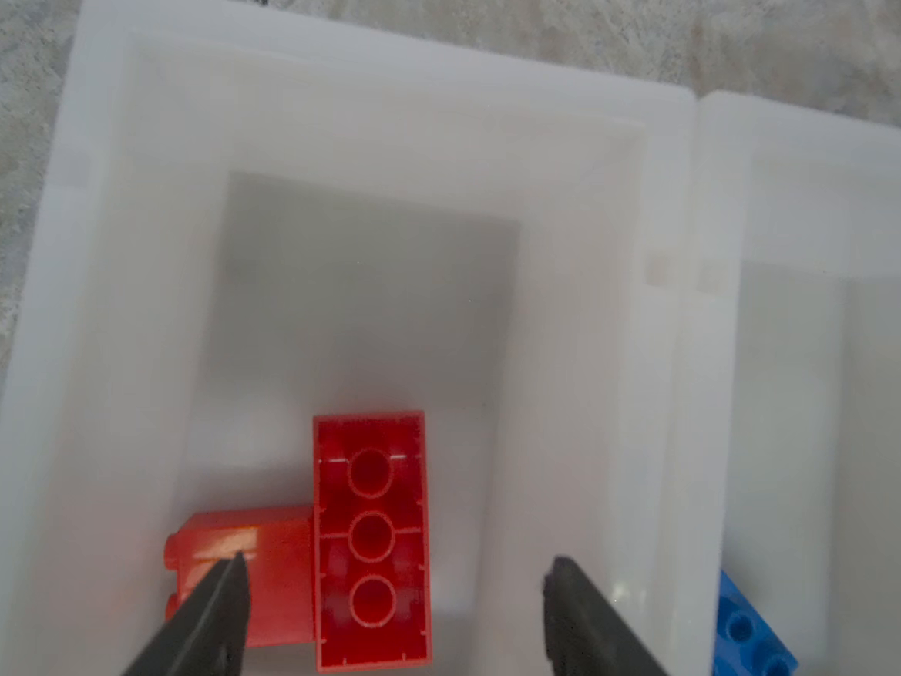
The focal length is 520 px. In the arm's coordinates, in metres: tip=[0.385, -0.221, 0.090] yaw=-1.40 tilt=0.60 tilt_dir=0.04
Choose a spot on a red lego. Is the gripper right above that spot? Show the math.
Red lego: at (373, 607)
Where the gripper would land: (382, 500)
Error right in the image: about -0.003 m
Error up in the image: about -0.027 m
Image right, in the arm's axes = (cos(yaw), sin(yaw)) = (cos(-1.40), sin(-1.40)) = (0.170, -0.985)
Image up, in the arm's axes = (-sin(yaw), cos(yaw)) = (0.985, 0.170)
Move = error right * image right + error up * image up = -0.003 * (0.170, -0.985) + (-0.027) * (0.985, 0.170) = (-0.027, -0.002) m
Goal = tip + move = (0.385, -0.221) + (-0.027, -0.002) = (0.358, -0.223) m
Length of the move = sqrt((-0.027)^2 + (-0.002)^2) = 0.027 m
Lined up (within 0.02 m)? 0.027 >= 0.02, so no
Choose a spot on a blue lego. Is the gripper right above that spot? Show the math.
Blue lego: at (754, 670)
Where the gripper would land: (382, 500)
Error right in the image: about 0.107 m
Error up in the image: about -0.047 m
Image right, in the arm's axes = (cos(yaw), sin(yaw)) = (cos(-1.40), sin(-1.40)) = (0.170, -0.985)
Image up, in the arm's axes = (-sin(yaw), cos(yaw)) = (0.985, 0.170)
Move = error right * image right + error up * image up = 0.107 * (0.170, -0.985) + (-0.047) * (0.985, 0.170) = (-0.028, -0.113) m
Goal = tip + move = (0.385, -0.221) + (-0.028, -0.113) = (0.357, -0.334) m
Length of the move = sqrt((-0.028)^2 + (-0.113)^2) = 0.116 m
Lined up (within 0.02 m)? 0.116 >= 0.02, so no
